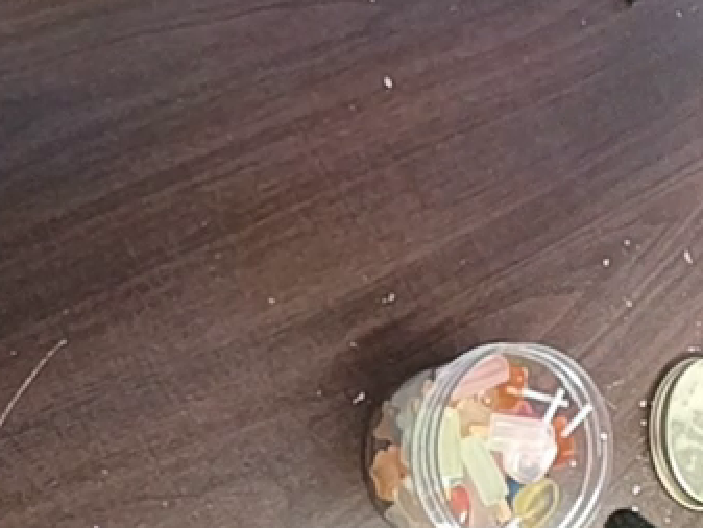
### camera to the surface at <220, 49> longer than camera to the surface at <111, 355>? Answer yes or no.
Yes

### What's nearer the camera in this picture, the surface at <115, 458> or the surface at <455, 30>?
surface at <115, 458>

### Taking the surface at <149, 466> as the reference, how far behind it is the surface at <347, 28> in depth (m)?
0.093

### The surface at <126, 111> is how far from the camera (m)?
0.301

